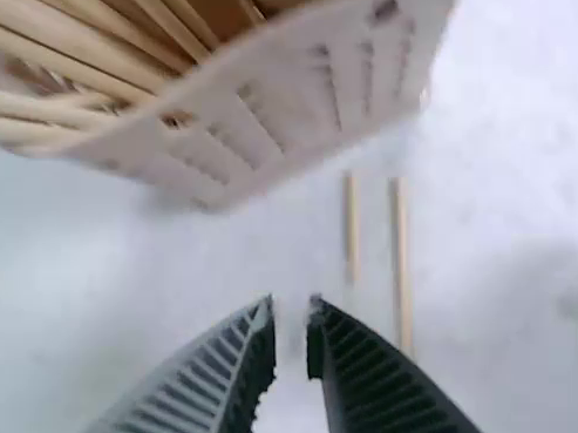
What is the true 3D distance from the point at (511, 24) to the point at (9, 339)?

~14.3 in

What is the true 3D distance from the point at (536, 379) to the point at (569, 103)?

~6.2 in

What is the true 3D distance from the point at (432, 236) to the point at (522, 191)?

~2.2 in

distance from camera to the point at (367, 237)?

~11.8 in

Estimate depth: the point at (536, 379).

~10.9 in

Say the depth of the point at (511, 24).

~12.7 in

